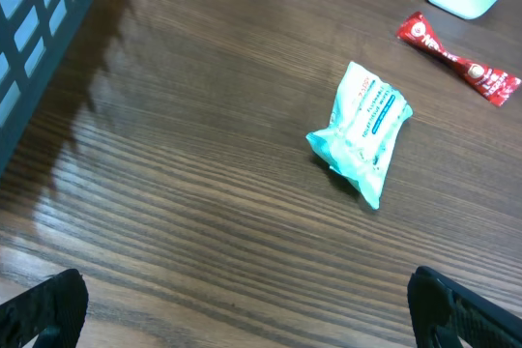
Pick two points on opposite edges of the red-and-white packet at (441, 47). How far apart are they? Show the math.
True span ≈ 15.9 cm
Edges: (404, 22), (510, 94)
Apparent span = √((510 - 404)² + (94 - 22)²) = 128 px
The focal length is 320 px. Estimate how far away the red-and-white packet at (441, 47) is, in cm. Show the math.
Distance from the camera = focal length · true span / apparent span = 320 · 15.9 / 128 = 39.8 cm
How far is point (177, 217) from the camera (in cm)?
22.9
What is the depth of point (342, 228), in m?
0.260
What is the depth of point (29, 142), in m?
0.223
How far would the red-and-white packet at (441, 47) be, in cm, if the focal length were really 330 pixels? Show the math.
Distance from the camera = focal length · true span / apparent span = 330 · 15.9 / 128 = 41.0 cm
